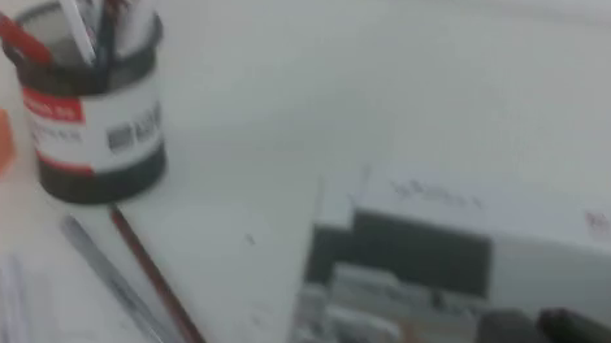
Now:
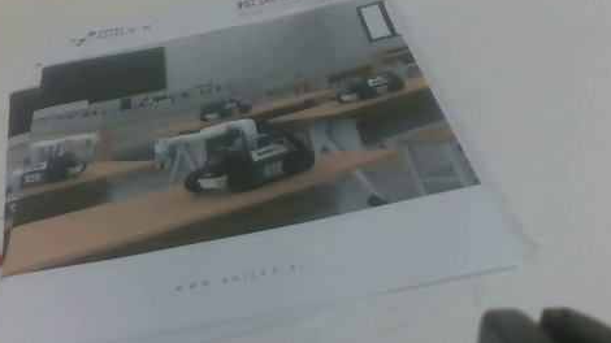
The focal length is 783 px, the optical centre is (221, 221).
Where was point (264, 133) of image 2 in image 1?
out of view
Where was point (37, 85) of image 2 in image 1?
[345, 227]
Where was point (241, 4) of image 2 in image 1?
[591, 218]
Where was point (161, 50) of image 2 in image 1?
[487, 241]
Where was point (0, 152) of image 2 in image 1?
[290, 296]
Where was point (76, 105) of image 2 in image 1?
[382, 277]
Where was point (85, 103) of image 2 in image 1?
[392, 277]
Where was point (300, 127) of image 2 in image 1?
out of view
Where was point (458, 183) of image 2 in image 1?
out of view
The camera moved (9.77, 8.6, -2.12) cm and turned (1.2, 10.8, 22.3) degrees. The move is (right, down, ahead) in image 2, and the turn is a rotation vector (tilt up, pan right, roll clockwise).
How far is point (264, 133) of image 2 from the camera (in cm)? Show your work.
In image 1: out of view, so can't triangulate
Estimated depth ≈ 39.6 cm
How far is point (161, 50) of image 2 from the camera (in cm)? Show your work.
In image 1: (487, 241)
Lens distortion: small
With the camera's turn undone = (487, 241) rotated by (-1.2, -10.8, -22.3) degrees = (325, 186)
Shift in x = 325 − 161 = 164 px
Pixels from centre = 325 − 221 = 104 px
Depth = (focal length × move right − pixels from centre × move ahead) ÷ shift = (783 × 9.77 − 104 × (-2.12)) ÷ 164 = (7649.91 − (-220.48)) ÷ 164 = 7870.39 ÷ 164 = 48.0 cm
